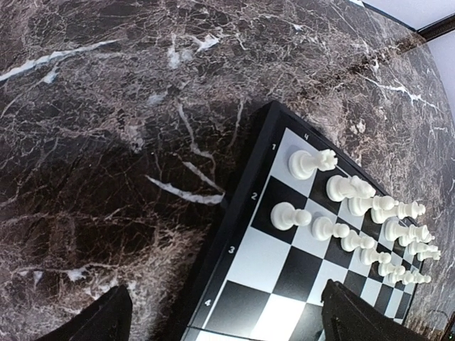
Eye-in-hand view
how long is the pawn located at (285, 216)
Use cm. No need to be exact. Use a full sentence. -> The real-world length of the pawn located at (285, 216) comes to approximately 2 cm.
How long would a straight line from the board located at (258, 283) to the pawn located at (285, 216) be? Use cm. No need to be exact. Use a full sentence. -> A string stretched from the board located at (258, 283) to the pawn located at (285, 216) would measure 4 cm.
